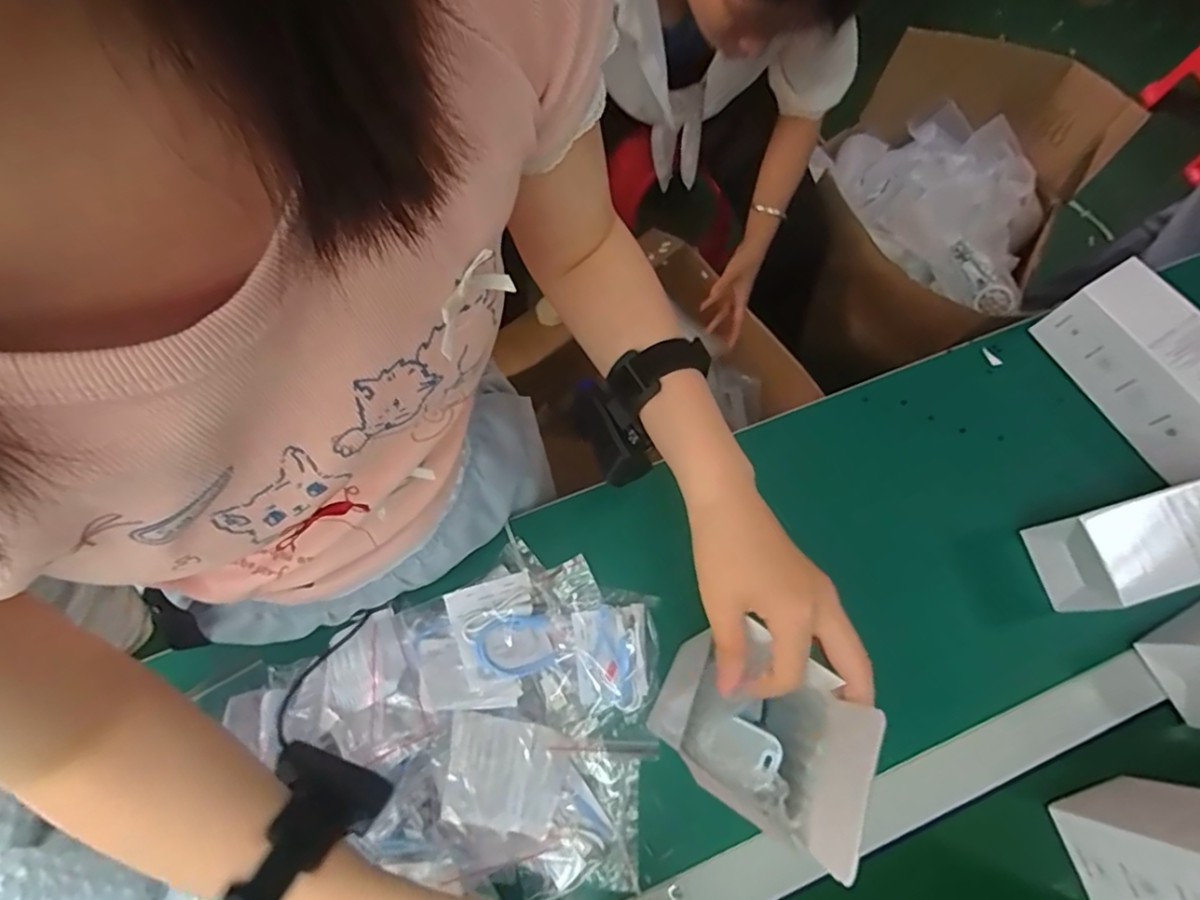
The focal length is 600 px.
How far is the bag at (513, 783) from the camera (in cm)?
43.2
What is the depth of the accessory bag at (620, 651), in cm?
48.7
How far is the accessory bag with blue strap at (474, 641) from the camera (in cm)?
46.9
